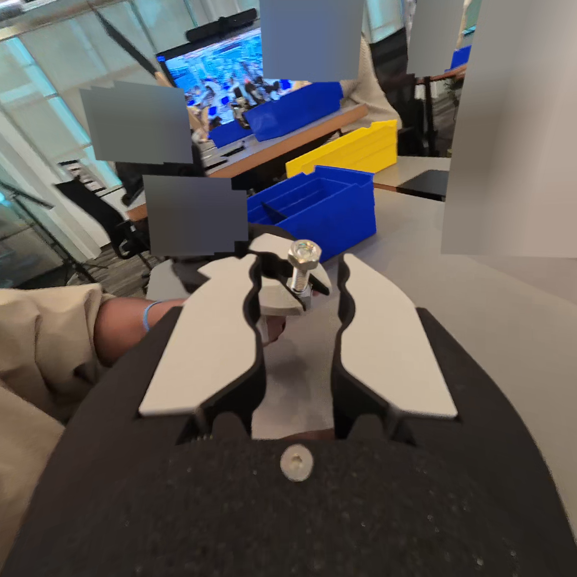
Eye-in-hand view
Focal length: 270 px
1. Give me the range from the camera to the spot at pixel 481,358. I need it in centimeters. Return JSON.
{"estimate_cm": 23.2}
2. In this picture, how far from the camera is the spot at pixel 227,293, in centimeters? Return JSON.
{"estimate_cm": 9.9}
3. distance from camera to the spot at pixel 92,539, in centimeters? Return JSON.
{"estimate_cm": 4.4}
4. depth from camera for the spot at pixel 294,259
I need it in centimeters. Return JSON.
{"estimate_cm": 14.5}
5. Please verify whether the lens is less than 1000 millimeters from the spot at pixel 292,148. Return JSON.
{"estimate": true}
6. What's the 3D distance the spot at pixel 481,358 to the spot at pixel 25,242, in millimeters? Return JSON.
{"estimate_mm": 5023}
